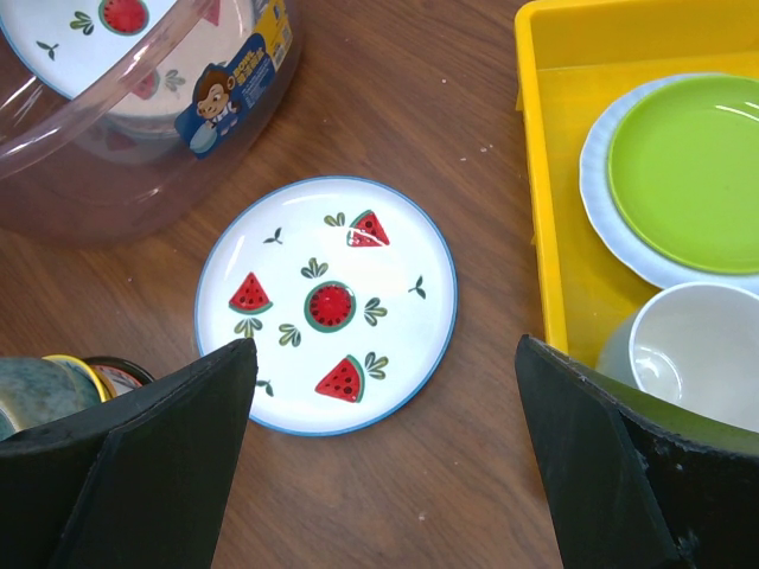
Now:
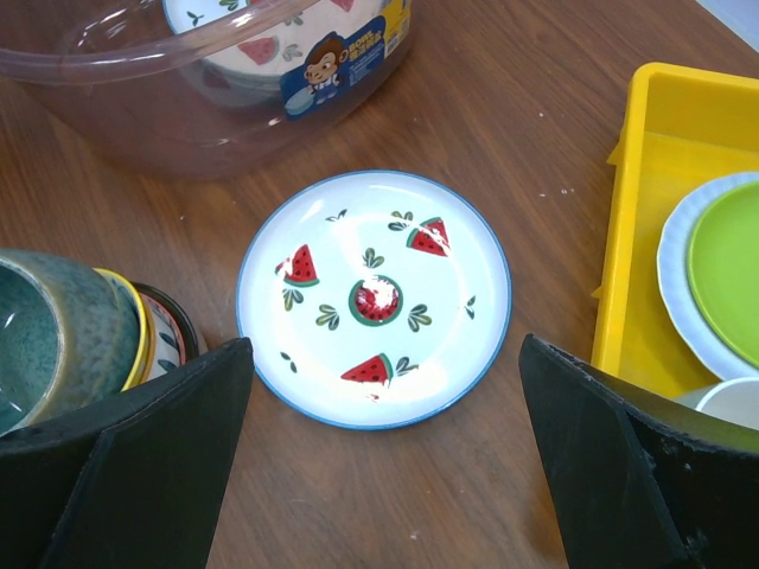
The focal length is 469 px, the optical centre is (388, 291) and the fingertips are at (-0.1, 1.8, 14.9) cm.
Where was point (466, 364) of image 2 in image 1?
[429, 343]
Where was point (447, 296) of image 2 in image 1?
[396, 283]
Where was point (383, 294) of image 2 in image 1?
[335, 298]
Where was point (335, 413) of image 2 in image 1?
[318, 423]
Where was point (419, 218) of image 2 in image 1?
[351, 216]
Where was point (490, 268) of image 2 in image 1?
[429, 244]
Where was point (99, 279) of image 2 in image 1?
[48, 367]
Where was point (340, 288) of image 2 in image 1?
[294, 305]
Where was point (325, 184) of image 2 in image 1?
[254, 208]
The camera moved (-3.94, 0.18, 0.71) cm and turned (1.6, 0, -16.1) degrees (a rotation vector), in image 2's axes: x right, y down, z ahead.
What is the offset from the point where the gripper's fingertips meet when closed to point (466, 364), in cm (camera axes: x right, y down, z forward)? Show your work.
In image 1: (429, 343)
Lens distortion: small
With the camera's turn undone = (429, 343) rotated by (-1.6, 0, 16.1) degrees = (411, 366)
Disparity in x = 411 - 466 = -55 px
Pixels from centre = 411 - 388 = 23 px
Depth = (focal length * move right - pixels from centre * move ahead) / disparity = (469 * (-3.94) - 23 * 0.71) / (-55) = (-1847.86 - 16.33) / (-55) = -1864.19 / (-55) = 33.9 cm
Right of the camera = (x - centre x) * depth / focal length = (466 - 388) * 33.9 / 469 = 5.6 cm
Down from the camera = (y - centre y) * depth / focal length = (364 - 291) * 33.9 / 469 = 5.3 cm
Offset = (right, down, depth) - fingertips = (5.6, 5.3, 33.9) - (-0.1, 1.8, 14.9) = (5.7, 3.5, 19.0) cm
Between the fingers? no
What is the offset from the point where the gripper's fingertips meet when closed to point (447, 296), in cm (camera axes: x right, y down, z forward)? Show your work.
In image 1: (396, 283)
Lens distortion: small
With the camera's turn undone = (396, 283) rotated by (-1.6, 0, 16.1) degrees = (396, 298)
Disparity in x = 396 - 447 = -51 px
Pixels from centre = 396 - 388 = 8 px
Depth = (focal length * move right - pixels from centre * move ahead) / disparity = (469 * (-3.94) - 8 * 0.71) / (-51) = (-1847.86 - 5.68) / (-51) = -1853.54 / (-51) = 36.3 cm
Right of the camera = (x - centre x) * depth / focal length = (447 - 388) * 36.3 / 469 = 4.6 cm
Down from the camera = (y - centre y) * depth / focal length = (296 - 291) * 36.3 / 469 = 0.4 cm
Offset = (right, down, depth) - fingertips = (4.6, 0.4, 36.3) - (-0.1, 1.8, 14.9) = (4.7, -1.4, 21.4) cm
Between the fingers? no
